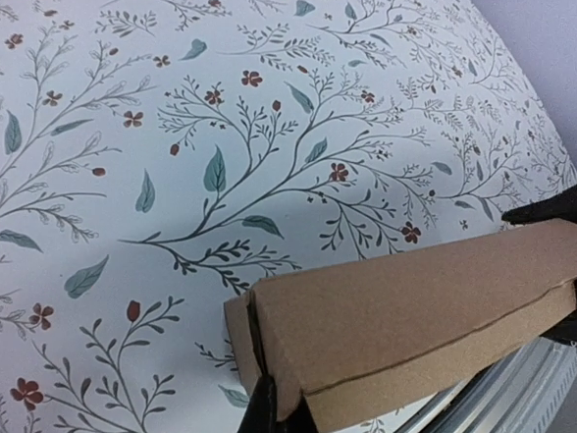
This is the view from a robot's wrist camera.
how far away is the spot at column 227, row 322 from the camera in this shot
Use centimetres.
17.9 centimetres
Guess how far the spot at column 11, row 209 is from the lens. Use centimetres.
15.0 centimetres
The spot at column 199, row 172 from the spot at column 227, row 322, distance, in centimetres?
9.2 centimetres
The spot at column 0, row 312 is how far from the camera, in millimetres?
132 millimetres
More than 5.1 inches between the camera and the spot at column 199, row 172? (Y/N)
Y
